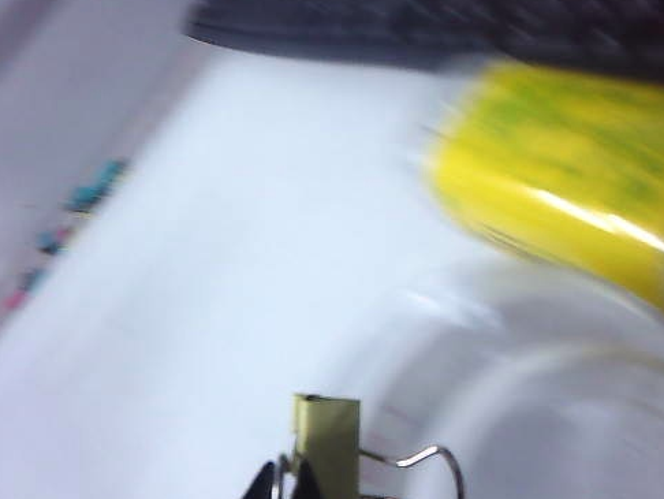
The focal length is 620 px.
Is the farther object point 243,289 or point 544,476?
point 243,289

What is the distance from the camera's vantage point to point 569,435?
0.601 ft

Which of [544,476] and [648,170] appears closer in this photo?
[648,170]

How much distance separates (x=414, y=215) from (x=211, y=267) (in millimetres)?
135

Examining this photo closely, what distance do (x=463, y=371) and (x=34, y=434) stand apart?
0.928 ft

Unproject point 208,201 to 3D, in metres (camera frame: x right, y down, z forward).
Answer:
(-0.078, -0.030, 0.394)

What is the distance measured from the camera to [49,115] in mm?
631

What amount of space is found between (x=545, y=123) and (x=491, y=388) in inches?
3.53

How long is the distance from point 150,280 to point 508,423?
0.256m

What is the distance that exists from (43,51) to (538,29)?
531 mm

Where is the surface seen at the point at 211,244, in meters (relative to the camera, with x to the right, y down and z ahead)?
(-0.071, -0.003, 0.366)

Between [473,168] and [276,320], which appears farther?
[276,320]

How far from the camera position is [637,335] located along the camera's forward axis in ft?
0.565

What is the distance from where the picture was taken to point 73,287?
1.470 ft

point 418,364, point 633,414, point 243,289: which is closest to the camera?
point 633,414

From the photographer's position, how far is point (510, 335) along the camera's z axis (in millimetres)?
214

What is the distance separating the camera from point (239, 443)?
271 millimetres

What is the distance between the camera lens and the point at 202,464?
0.280 m

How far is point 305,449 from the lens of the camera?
0.338 feet

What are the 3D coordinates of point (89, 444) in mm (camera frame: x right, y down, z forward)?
(-129, 104, 341)

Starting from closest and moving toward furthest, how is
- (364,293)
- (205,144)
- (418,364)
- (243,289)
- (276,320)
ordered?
(418,364) → (364,293) → (276,320) → (243,289) → (205,144)

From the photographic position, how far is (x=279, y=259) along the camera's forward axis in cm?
31.9

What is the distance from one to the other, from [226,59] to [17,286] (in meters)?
0.314
